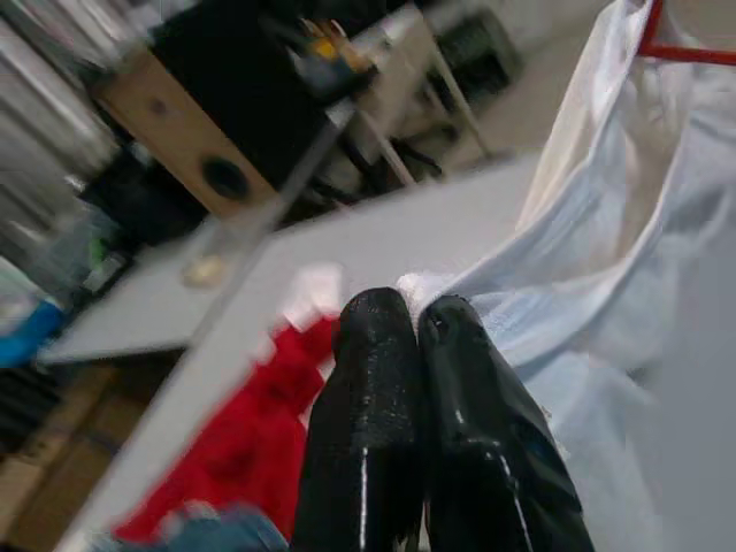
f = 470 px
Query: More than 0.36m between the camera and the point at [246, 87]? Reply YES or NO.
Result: YES
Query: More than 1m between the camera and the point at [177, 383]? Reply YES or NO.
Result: NO
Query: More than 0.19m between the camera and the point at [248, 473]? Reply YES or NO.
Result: YES
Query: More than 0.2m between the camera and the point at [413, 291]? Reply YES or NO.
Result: NO
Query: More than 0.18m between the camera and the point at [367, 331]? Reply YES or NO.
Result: NO
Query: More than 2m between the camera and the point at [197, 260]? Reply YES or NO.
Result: NO
